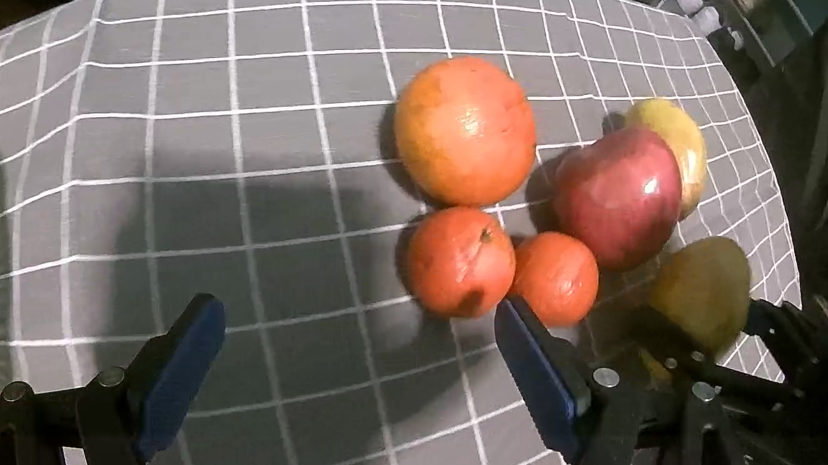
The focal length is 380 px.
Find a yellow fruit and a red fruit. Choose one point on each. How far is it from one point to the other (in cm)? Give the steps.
Yellow fruit: pixel (660, 116), depth ≈ 17.6 cm
Red fruit: pixel (458, 260), depth ≈ 13.5 cm
Offset across the image ≈ 16.4 cm
Depth offset = 17.6 − 13.5 = 4.1 cm
Straight-line distance = √(offset across the image² + depth offset²) = √(16.4² + 4.1²) = 16.9 cm
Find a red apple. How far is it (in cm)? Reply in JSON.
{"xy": [618, 190], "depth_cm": 14.0}
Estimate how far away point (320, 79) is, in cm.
19.0
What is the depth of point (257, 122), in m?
0.175
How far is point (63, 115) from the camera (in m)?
0.143
